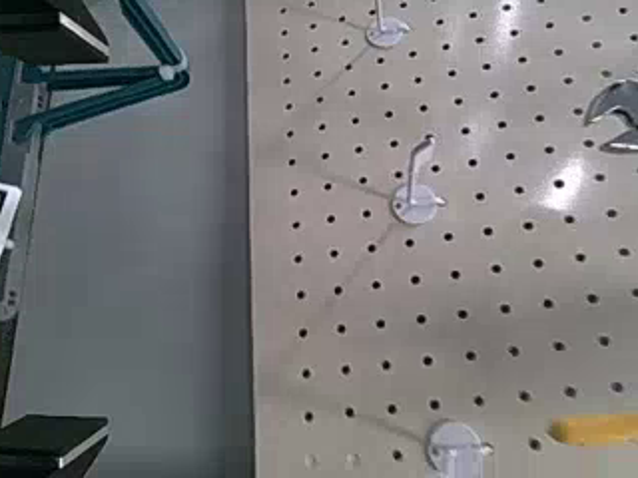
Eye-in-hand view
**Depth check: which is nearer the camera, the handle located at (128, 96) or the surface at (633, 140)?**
the surface at (633, 140)

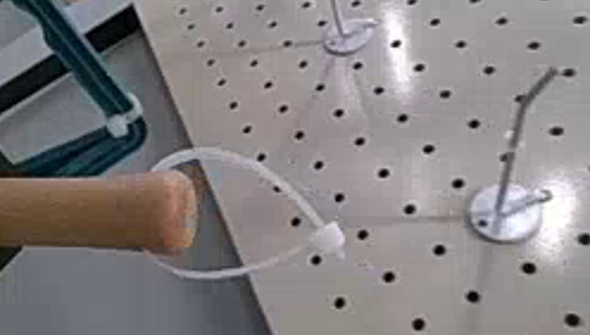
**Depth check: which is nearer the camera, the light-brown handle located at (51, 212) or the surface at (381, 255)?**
the light-brown handle located at (51, 212)

